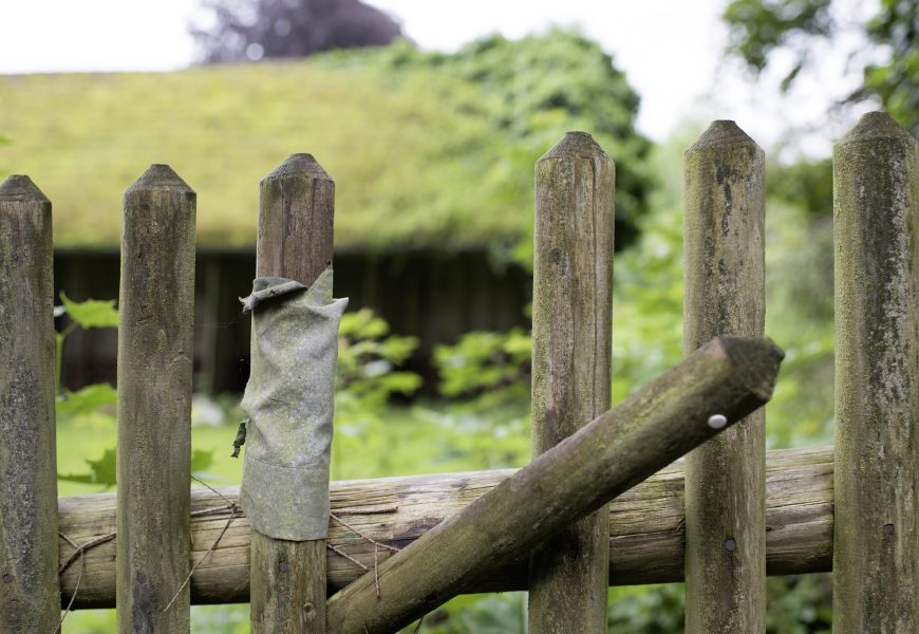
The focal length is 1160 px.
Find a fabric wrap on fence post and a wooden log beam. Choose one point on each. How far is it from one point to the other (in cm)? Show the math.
Fabric wrap on fence post: pixel (291, 407), depth ~ 103.2 cm
Wooden log beam: pixel (450, 495), depth ~ 106.2 cm
Difference across the image ~ 16.4 cm
Depth difference = 106.2 - 103.2 = 3.0 cm
Total distance = sqrt(difference across the image**2 + depth difference**2) = sqrt(16.4**2 + 3.0**2) = 16.7 cm
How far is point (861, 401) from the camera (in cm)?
103.5
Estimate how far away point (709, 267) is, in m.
1.030
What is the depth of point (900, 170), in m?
1.023
